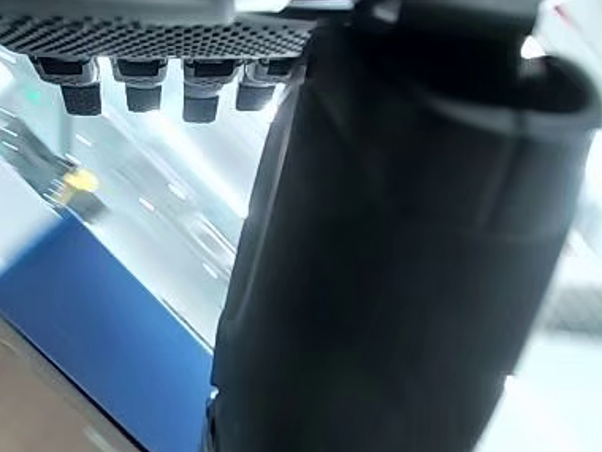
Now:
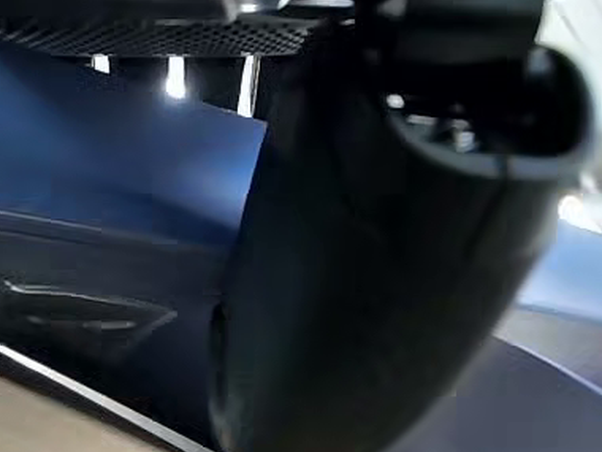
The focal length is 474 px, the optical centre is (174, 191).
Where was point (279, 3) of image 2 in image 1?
on the gripper
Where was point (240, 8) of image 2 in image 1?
on the gripper
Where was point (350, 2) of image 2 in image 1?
on the gripper
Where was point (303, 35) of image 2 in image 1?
on the gripper
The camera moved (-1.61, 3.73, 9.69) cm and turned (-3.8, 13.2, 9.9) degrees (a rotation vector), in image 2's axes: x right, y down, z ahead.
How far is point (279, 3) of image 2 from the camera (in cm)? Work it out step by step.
Match in image 1: it moves with the camera, so can't triangulate
Depth by eye: about 6.1 cm
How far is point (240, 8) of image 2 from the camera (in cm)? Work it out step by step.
Match in image 1: it moves with the camera, so can't triangulate
Depth by eye: about 6.2 cm
